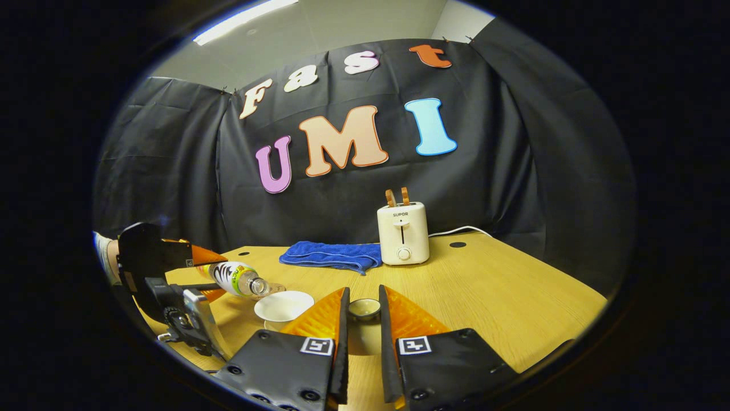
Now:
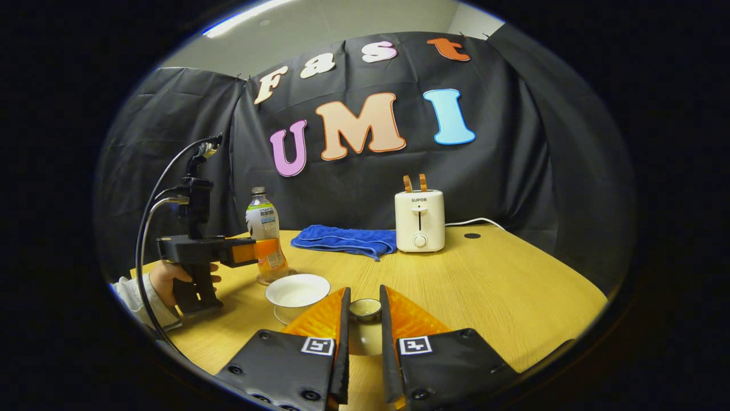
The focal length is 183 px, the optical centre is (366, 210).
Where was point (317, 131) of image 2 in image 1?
[301, 146]
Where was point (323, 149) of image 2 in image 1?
[307, 166]
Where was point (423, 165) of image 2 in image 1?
[406, 177]
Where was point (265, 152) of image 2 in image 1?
[251, 168]
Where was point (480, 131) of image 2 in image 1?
[462, 139]
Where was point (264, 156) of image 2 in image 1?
[250, 172]
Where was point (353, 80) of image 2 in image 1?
[335, 93]
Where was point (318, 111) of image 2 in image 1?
[301, 126]
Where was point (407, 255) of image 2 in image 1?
[392, 268]
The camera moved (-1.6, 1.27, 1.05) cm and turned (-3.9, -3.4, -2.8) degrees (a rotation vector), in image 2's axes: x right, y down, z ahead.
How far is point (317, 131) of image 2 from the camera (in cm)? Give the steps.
In image 1: (301, 146)
Lens distortion: too large to triangulate
Depth ≈ 78.9 cm
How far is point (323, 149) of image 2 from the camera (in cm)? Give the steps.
In image 1: (307, 166)
Lens distortion: too large to triangulate
Depth ≈ 80.2 cm
